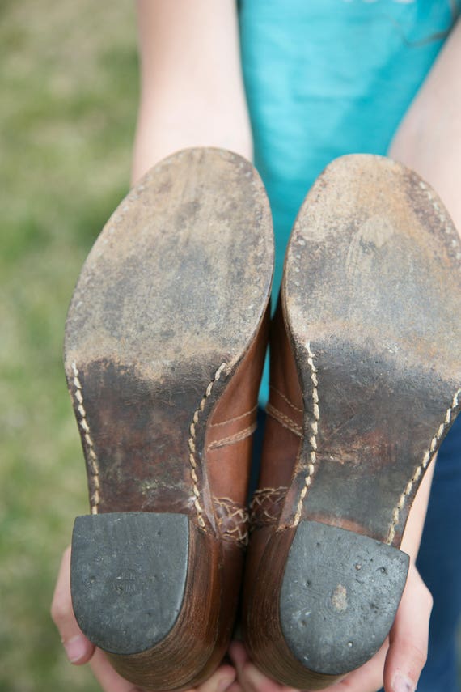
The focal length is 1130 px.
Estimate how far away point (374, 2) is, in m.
0.588
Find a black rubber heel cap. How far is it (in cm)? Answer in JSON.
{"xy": [338, 597], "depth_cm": 45.5}
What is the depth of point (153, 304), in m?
0.512
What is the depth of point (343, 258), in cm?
50.9
